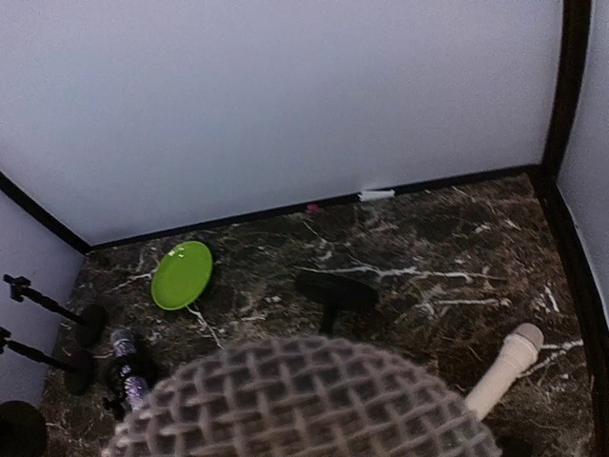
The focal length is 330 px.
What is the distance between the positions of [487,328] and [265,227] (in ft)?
1.375

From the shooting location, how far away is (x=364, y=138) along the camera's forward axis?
50.0cm

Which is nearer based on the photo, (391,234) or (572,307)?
(572,307)

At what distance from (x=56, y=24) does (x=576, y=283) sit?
85.4 cm

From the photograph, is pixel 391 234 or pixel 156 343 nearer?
pixel 391 234

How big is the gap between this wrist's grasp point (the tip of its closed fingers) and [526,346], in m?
0.344

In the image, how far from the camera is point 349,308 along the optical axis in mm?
423

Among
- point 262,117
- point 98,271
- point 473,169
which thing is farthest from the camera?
point 98,271

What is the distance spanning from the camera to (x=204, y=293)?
57.7cm

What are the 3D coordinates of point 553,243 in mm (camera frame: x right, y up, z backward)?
(387, -21, -385)

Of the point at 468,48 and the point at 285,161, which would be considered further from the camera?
the point at 285,161

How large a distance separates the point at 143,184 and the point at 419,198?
54.6 cm

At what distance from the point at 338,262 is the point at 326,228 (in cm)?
7.1

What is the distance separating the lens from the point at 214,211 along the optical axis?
0.700 metres

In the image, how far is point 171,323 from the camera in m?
0.566

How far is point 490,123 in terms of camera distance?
0.436 m

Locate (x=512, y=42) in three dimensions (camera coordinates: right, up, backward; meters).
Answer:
(0.290, 0.250, -0.320)

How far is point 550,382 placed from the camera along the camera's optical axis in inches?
11.47

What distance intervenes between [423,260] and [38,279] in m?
0.944

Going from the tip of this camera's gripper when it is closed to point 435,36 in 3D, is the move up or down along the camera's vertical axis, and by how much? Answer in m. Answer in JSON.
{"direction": "up", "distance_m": 0.299}

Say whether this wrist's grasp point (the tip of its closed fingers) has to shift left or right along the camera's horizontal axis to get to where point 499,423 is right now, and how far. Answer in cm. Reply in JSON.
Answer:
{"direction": "right", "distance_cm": 24.7}

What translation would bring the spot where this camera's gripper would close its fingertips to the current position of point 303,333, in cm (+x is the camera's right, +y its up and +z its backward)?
(1.0, -10.2, -37.2)

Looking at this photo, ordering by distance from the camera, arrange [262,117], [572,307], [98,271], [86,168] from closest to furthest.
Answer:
1. [572,307]
2. [262,117]
3. [86,168]
4. [98,271]

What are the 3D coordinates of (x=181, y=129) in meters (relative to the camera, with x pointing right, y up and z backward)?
(-0.195, 0.170, -0.514)

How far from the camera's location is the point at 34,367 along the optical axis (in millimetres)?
624

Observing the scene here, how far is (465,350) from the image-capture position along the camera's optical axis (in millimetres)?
364

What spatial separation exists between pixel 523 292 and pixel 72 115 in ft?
2.620
